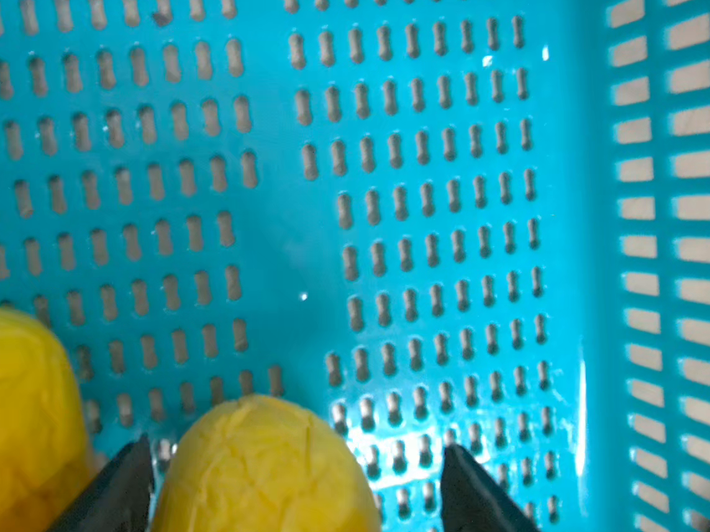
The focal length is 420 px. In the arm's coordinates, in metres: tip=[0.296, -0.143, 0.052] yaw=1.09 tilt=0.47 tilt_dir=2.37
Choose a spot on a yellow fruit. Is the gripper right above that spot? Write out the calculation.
Yellow fruit: pixel (266, 522)
Where the gripper would land: (291, 472)
Gap right in the image ≈ -0.007 m
Gap up in the image ≈ 0.000 m
Image right, in the arm's axes = (cos(yaw), sin(yaw)) = (cos(1.09), sin(1.09)) = (0.462, 0.887)
Image up, in the arm's axes = (-sin(yaw), cos(yaw)) = (-0.887, 0.462)
Move = gap right × image right + gap up × image up = -0.007 × (0.462, 0.887) + 0.000 × (-0.887, 0.462) = (-0.003, -0.006) m
New position = tip + move = (0.296, -0.143) + (-0.003, -0.006) = (0.293, -0.149) m
Length of the move = √((-0.003)² + (-0.006)²) = 0.007 m
Lined up (within 0.02 m)? 0.007 < 0.02, so yes
